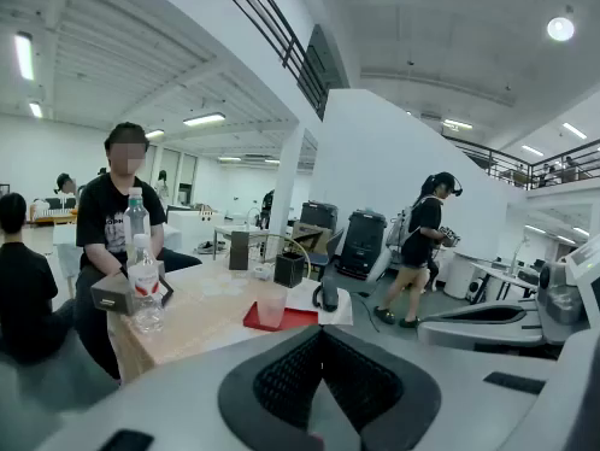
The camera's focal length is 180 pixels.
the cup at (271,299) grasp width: 0.07 m
